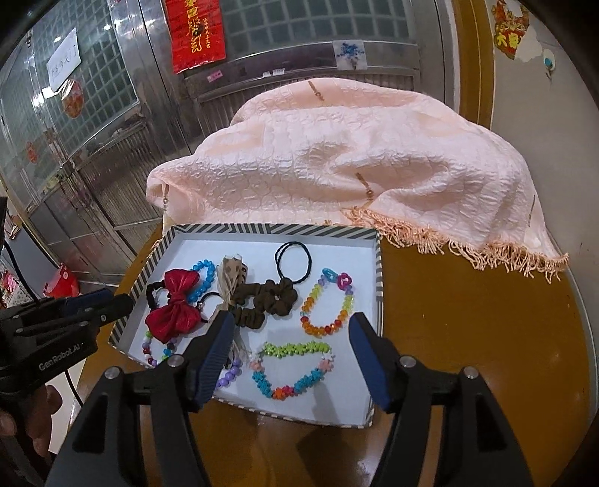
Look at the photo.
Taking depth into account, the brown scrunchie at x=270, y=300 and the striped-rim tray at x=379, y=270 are 126 mm apart.
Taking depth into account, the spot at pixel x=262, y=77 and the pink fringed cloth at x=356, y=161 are 391 mm apart.
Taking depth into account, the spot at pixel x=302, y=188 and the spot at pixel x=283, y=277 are 146 mm apart.
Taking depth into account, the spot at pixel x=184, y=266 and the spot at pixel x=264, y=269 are 138 mm apart.
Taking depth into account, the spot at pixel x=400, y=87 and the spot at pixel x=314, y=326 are 602 mm apart.
